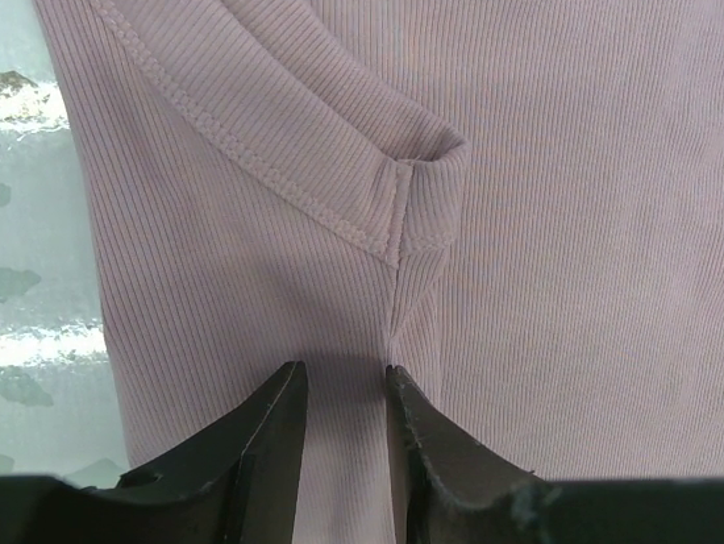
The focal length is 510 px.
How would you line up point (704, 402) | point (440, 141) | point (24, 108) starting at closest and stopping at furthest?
point (24, 108) < point (440, 141) < point (704, 402)

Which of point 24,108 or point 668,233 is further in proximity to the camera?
point 668,233

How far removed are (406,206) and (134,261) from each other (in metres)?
0.075

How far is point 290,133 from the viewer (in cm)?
13.7

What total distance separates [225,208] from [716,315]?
0.186 metres

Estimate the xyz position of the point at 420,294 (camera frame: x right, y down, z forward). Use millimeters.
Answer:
(18, 7, 157)

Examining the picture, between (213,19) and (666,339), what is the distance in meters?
0.186

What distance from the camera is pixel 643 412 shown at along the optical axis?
197 mm

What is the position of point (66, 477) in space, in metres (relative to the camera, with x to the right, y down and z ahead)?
(-0.086, 0.059, 0.147)

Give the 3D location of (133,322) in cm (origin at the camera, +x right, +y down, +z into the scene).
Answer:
(-6.1, 1.4, 13.8)

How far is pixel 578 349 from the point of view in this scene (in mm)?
181

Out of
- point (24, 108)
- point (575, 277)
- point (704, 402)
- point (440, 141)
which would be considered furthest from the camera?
point (704, 402)

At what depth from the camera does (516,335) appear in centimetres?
17.3

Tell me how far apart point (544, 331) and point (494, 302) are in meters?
0.023

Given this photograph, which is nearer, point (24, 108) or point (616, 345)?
point (24, 108)

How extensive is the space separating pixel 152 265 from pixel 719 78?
0.620 feet

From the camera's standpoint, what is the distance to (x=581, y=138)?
0.531 feet

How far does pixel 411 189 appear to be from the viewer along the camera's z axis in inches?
5.81

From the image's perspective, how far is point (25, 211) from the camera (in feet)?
0.424

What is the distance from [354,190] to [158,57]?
5.8 centimetres

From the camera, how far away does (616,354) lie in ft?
0.611

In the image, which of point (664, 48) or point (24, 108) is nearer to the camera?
point (24, 108)

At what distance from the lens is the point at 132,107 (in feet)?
0.418
